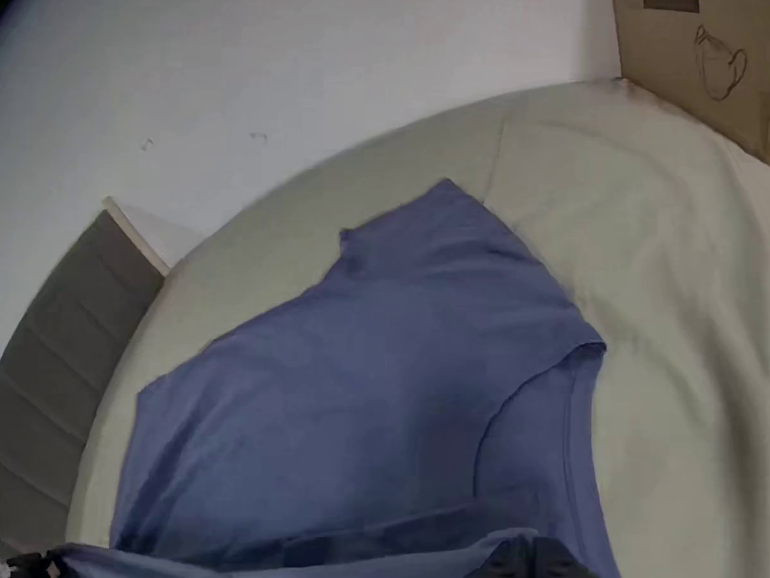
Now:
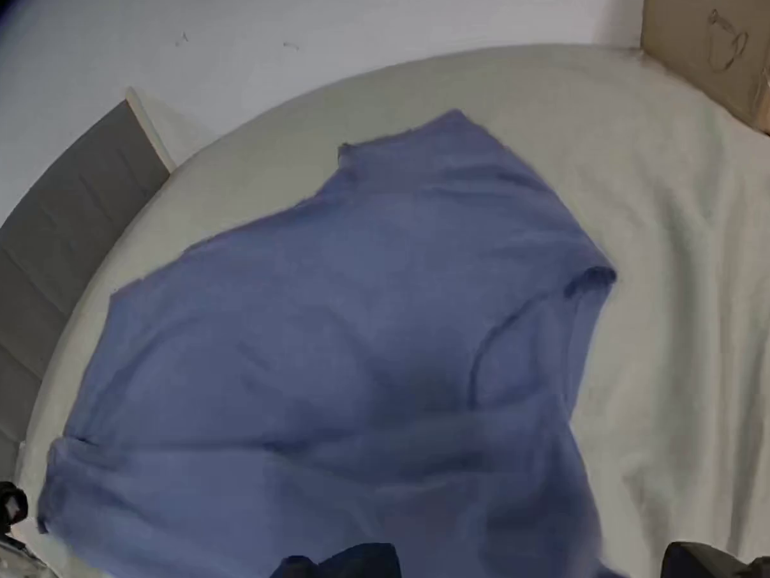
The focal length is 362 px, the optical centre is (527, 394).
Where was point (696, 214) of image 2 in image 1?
[748, 344]
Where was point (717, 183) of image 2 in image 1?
[761, 278]
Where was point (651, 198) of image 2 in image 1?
[692, 330]
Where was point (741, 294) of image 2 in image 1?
out of view
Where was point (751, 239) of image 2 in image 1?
out of view
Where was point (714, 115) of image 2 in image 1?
[728, 156]
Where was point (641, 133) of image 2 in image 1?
[658, 210]
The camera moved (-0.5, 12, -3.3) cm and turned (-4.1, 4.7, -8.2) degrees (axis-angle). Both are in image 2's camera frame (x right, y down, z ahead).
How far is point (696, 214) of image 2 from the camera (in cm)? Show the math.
In image 1: (748, 344)
Lens distortion: too large to triangulate
Depth ≈ 25.5 cm
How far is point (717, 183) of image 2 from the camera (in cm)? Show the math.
In image 1: (761, 278)
Lens distortion: too large to triangulate
Depth ≈ 28.1 cm
